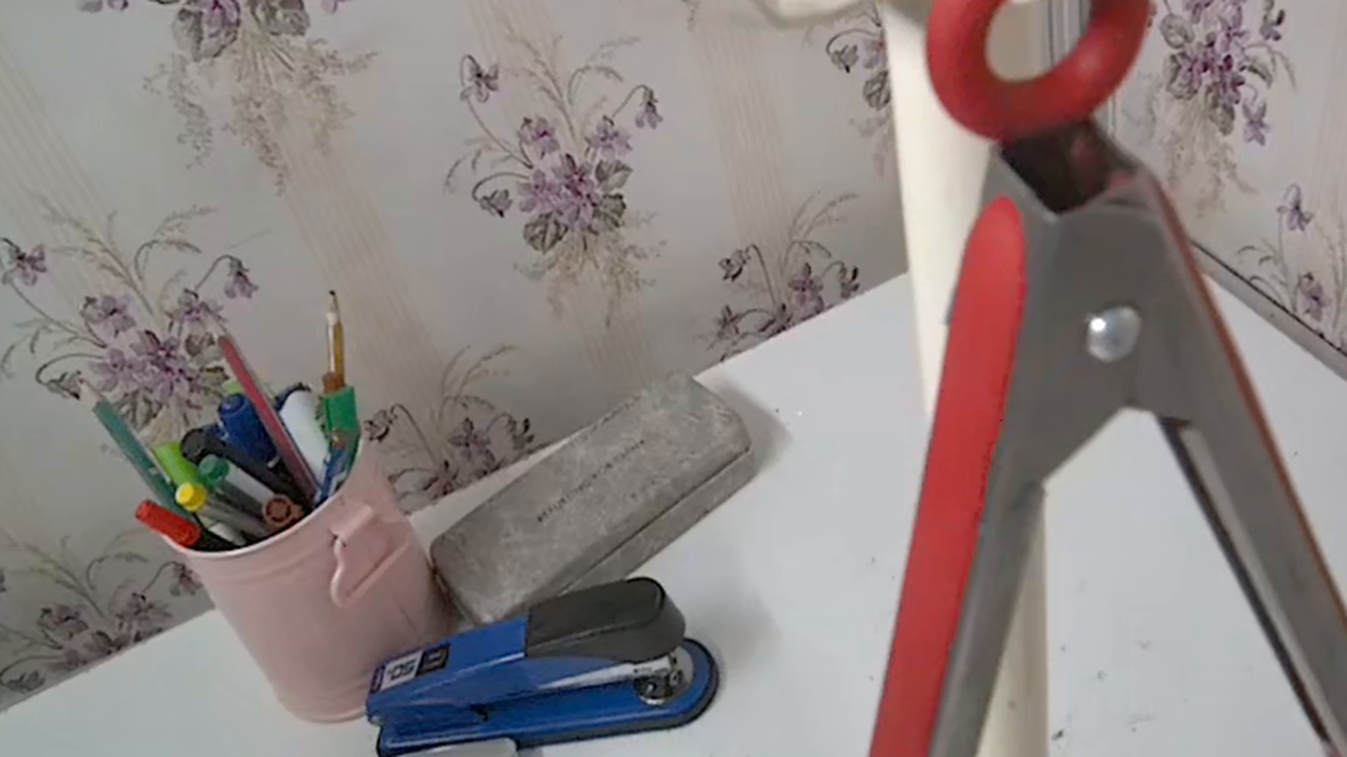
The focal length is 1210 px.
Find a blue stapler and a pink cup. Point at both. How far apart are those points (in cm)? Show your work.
Blue stapler: at (592, 664), depth ≈ 52.1 cm
Pink cup: at (329, 598), depth ≈ 52.9 cm
Difference in the image plane ≈ 11.9 cm
Depth difference = 52.9 - 52.1 = 0.8 cm
Distance = √(difference in the image plane² + depth difference²) = √(11.9² + 0.8²) = 11.9 cm
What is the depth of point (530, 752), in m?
0.542
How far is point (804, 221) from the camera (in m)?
0.754
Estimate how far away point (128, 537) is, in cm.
66.9
